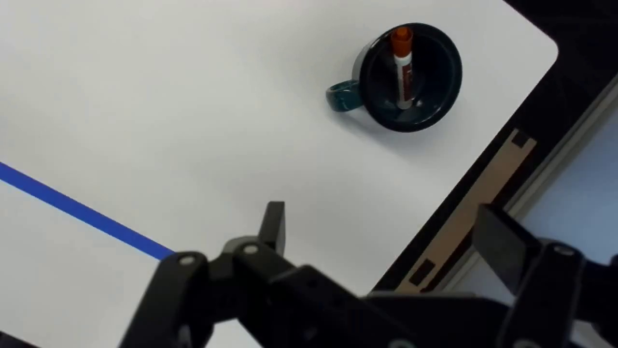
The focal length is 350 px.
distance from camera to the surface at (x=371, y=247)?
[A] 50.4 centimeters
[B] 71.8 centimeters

[A] 50.4 centimeters

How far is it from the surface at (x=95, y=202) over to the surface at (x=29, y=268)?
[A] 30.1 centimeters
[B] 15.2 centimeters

[B] 15.2 centimeters

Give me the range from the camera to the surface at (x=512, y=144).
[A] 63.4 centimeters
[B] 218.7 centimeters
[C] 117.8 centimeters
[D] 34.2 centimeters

[C] 117.8 centimeters

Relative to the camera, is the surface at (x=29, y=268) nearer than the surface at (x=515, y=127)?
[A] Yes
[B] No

[A] Yes

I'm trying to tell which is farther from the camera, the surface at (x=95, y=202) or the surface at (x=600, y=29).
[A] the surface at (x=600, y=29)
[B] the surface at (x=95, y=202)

[A] the surface at (x=600, y=29)

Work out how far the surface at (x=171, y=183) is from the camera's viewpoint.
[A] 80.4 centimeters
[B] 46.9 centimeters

[B] 46.9 centimeters

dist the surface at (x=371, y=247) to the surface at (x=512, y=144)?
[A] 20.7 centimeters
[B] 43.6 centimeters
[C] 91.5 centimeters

[C] 91.5 centimeters

